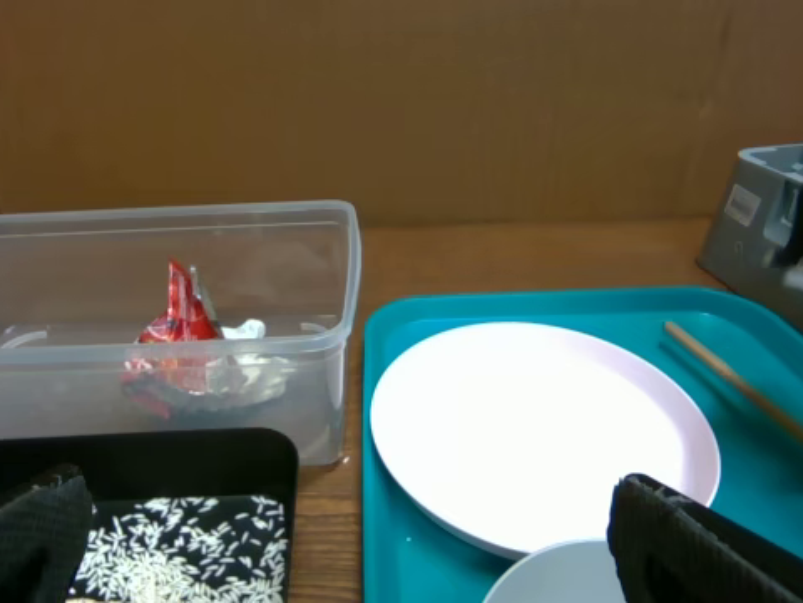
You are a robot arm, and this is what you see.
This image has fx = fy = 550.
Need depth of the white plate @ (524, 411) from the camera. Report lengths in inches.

13.3

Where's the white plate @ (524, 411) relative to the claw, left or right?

right

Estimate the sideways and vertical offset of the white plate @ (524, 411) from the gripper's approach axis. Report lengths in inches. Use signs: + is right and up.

[4.2, -5.4]

